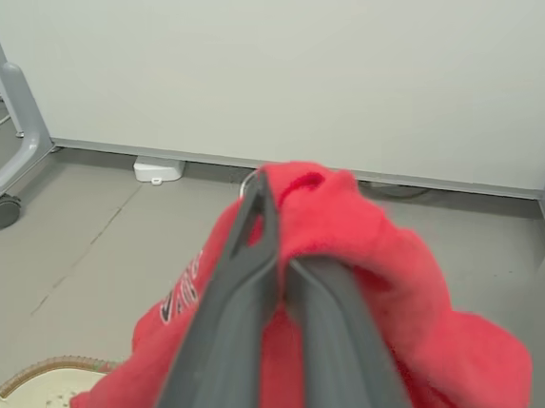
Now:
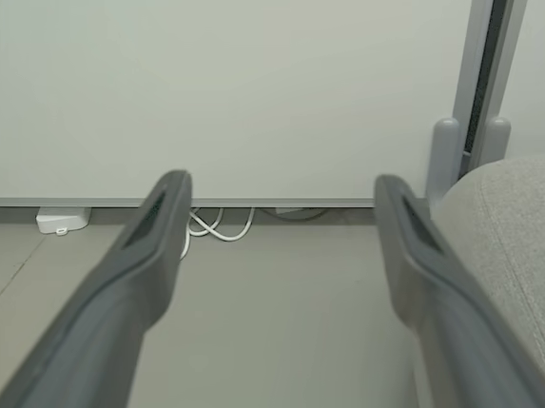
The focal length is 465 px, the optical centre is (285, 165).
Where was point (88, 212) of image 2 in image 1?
[183, 165]
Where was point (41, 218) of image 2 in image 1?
[138, 166]
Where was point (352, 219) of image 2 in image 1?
[454, 202]
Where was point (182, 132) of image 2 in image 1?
[284, 95]
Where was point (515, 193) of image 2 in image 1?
out of view
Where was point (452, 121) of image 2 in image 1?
out of view
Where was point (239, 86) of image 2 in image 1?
[350, 49]
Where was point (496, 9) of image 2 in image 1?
out of view
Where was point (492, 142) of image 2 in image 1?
out of view
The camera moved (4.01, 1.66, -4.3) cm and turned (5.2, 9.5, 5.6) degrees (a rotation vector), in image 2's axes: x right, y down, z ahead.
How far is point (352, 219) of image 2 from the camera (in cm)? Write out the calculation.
Same point in image 1: (454, 202)
Lens distortion: small
Corrected for the turn = (454, 202) rotated by (-5.2, -9.5, -5.6) degrees = (377, 230)
Disparity in x = 377 - 352 = 25 px
Pixels from centre = 377 - 285 = 92 px
Depth = (focal length * move right - pixels from centre * move ahead) / disparity = (465 * 4.01 - 92 * (-4.3)) / 25 = (1864.65 - (-395.6)) / 25 = 2260.25 / 25 = 90.4 cm
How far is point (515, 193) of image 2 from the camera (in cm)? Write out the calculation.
Same point in image 1: out of view, so can't triangulate
Depth by eye ≈ 40.5 cm
